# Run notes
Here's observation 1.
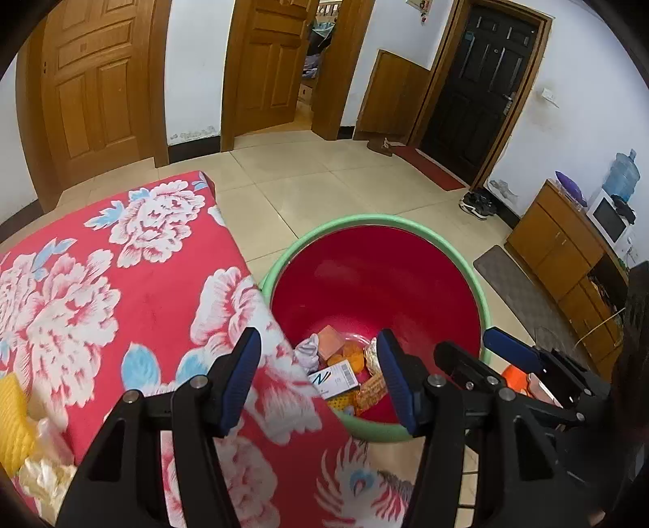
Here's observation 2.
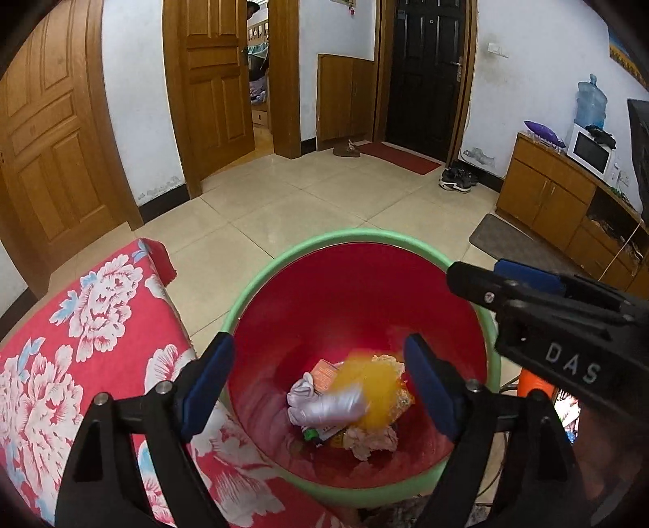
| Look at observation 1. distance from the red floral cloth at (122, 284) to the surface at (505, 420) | 248 millimeters |
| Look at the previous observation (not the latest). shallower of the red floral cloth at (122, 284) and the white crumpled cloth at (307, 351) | the red floral cloth |
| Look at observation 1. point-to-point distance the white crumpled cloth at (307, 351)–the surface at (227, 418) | 319 millimeters |
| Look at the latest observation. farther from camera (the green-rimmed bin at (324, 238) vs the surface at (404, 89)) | the surface at (404, 89) |
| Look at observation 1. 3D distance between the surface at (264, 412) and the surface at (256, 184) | 1284 millimeters |
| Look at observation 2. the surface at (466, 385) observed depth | 70 millimeters |
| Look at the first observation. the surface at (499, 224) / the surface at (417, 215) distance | 932 millimeters |
